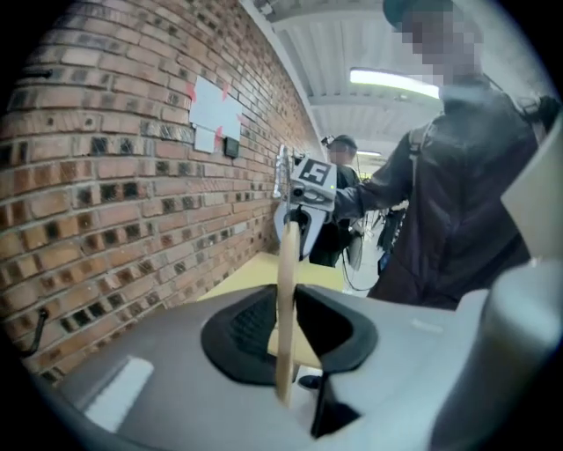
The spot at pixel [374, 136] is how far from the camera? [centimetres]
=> 271.7 cm
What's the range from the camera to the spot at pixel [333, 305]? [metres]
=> 0.068 m
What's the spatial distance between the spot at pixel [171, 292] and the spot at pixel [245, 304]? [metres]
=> 0.570 m
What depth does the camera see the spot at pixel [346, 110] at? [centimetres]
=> 201.3 cm
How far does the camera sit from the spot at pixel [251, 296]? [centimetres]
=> 7.8 cm
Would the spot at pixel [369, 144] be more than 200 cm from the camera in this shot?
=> yep
